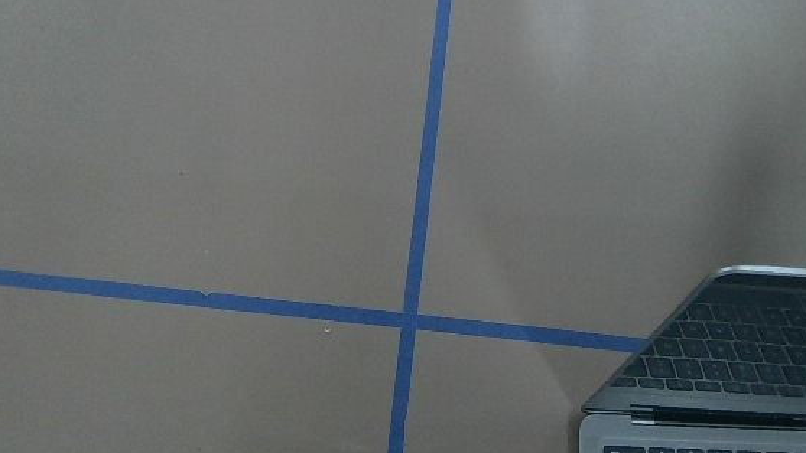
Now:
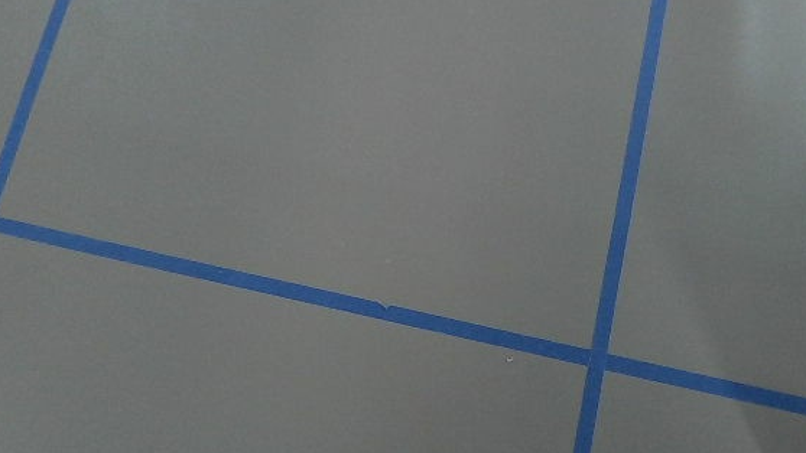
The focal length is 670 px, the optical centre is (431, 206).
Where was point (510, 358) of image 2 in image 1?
[329, 329]
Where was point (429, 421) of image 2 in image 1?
[255, 397]
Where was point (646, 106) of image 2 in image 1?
[439, 87]
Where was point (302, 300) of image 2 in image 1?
[124, 297]
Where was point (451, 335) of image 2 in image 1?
[271, 314]
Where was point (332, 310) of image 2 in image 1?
[154, 304]
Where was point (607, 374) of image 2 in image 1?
[418, 333]
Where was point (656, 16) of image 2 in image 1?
[443, 6]
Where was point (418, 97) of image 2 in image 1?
[226, 95]
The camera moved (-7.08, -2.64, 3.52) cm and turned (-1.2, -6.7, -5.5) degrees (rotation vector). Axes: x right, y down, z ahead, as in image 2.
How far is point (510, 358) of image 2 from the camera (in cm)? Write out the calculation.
Same point in image 1: (329, 329)
Lens distortion: small
Corrected for the turn = (329, 329) rotated by (1.2, 6.7, 5.5) degrees = (398, 307)
Disparity in x = 398 − 510 = -112 px
Pixels from centre = 398 − 431 = -33 px
Depth = (focal length × move right − pixels from centre × move ahead) ÷ disparity = (670 × (-7.08) − (-33) × 3.52) ÷ (-112) = (-4743.6 − (-116.16)) ÷ (-112) = -4627.44 ÷ (-112) = 41.3 cm
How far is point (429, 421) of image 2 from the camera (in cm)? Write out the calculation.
Same point in image 1: (255, 397)
Lens distortion: small
Corrected for the turn = (255, 397) rotated by (1.2, 6.7, 5.5) degrees = (321, 364)
Disparity in x = 321 − 429 = -108 px
Pixels from centre = 321 − 431 = -110 px
Depth = (focal length × move right − pixels from centre × move ahead) ÷ disparity = (670 × (-7.08) − (-110) × 3.52) ÷ (-108) = (-4743.6 − (-387.2)) ÷ (-108) = -4356.4 ÷ (-108) = 40.3 cm
